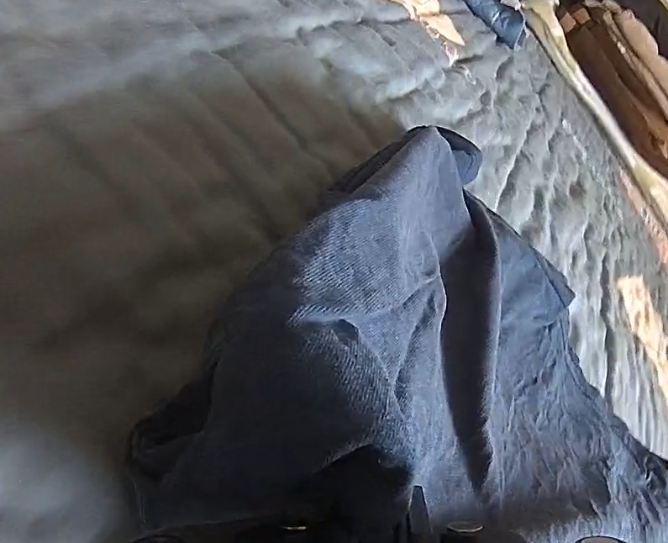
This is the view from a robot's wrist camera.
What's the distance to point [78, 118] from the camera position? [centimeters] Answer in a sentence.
The z-distance from the camera to point [78, 118] is 18.9cm.
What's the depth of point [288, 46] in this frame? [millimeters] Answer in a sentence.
Point [288, 46] sits 320mm from the camera.
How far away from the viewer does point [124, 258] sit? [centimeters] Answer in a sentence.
In camera coordinates, point [124, 258] has a depth of 17.8cm.
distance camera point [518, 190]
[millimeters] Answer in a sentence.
The camera sees point [518, 190] at a depth of 507mm.
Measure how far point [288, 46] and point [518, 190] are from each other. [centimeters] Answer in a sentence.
Point [288, 46] and point [518, 190] are 26.2cm apart.
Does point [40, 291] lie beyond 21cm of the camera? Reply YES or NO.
NO
